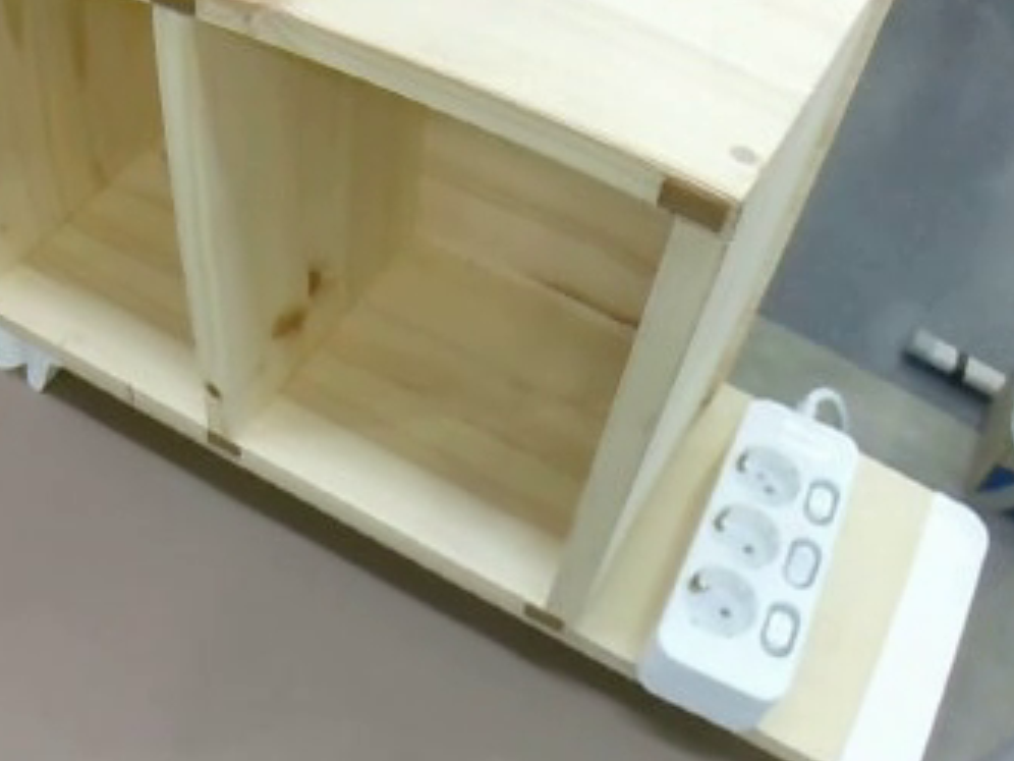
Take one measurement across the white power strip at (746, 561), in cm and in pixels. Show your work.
Actual span ≈ 6.9 cm
Endpoints: (694, 539), (821, 592)
Apparent span = √((821 − 694)² + (592 − 539)²) = 138 px
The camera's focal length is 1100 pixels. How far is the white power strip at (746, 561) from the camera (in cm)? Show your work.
Depth = focal length × actual span ÷ apparent span = 1100 × 6.9 ÷ 138 = 55.0 cm
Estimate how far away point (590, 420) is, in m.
0.592
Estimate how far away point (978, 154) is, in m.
2.495
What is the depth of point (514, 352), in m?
0.608
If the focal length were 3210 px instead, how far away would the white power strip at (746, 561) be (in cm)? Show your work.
Depth = focal length × actual span ÷ apparent span = 3210 × 6.9 ÷ 138 = 160.5 cm
